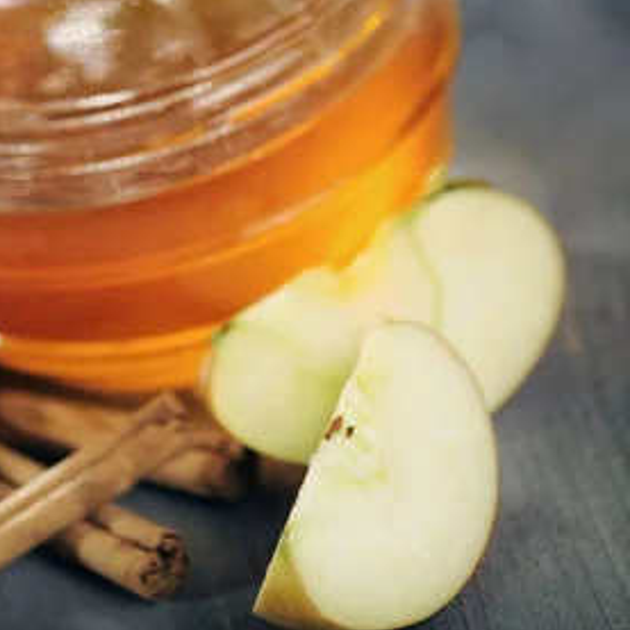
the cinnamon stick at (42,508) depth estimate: 599 mm
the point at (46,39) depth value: 605 mm
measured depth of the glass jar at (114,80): 597 mm
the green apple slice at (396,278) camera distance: 599 mm
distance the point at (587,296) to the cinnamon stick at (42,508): 125 mm
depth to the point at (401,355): 569 mm
